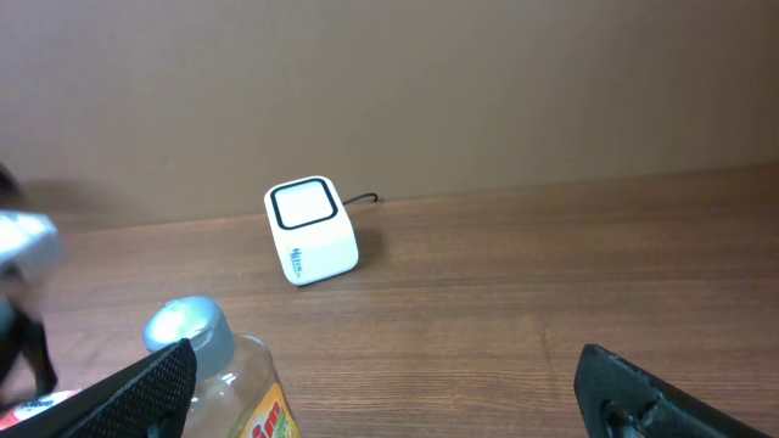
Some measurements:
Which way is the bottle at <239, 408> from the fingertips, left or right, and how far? Left 6.3 centimeters
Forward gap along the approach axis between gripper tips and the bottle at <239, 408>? Approximately 4.8 centimeters
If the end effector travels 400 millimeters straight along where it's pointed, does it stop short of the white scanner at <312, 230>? Nope
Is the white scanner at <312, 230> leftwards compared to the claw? Yep
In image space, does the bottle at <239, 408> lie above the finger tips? Nope
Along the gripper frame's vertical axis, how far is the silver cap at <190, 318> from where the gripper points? Down 3.2 centimeters
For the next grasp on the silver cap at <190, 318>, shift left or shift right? Left
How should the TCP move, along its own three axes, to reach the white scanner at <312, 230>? Left 8.6 centimeters / down 12.9 centimeters / forward 33.2 centimeters
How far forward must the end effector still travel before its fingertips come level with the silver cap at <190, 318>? Approximately 5.6 centimeters
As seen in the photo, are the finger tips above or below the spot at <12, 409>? Above
